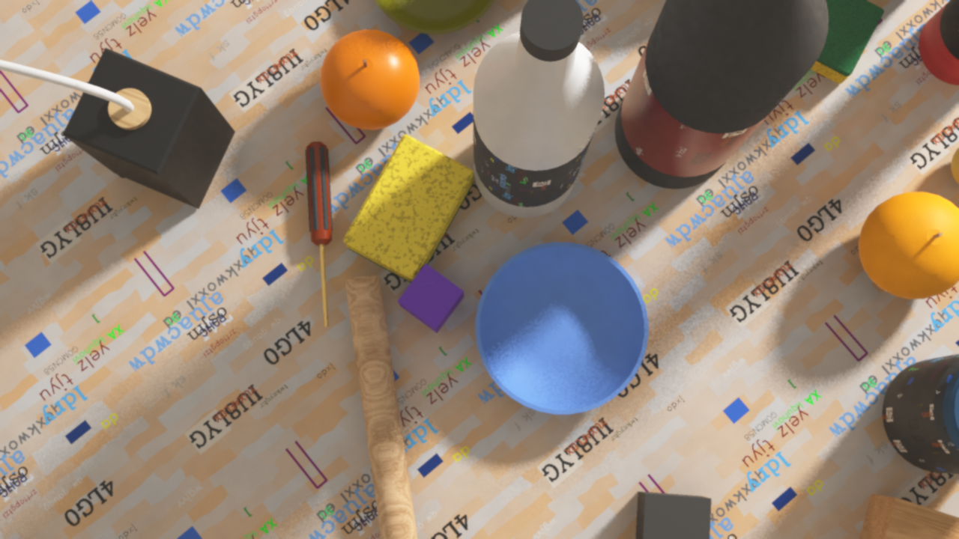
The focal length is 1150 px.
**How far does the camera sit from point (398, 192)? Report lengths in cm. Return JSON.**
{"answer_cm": 81.4}

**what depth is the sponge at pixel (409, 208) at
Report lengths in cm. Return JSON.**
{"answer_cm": 81.2}

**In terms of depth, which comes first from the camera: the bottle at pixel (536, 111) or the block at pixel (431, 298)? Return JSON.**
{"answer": "bottle"}

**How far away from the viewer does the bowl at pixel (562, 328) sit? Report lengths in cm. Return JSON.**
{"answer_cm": 82.7}

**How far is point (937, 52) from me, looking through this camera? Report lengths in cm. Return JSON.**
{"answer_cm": 83.5}

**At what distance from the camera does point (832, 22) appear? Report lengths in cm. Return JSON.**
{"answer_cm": 84.0}

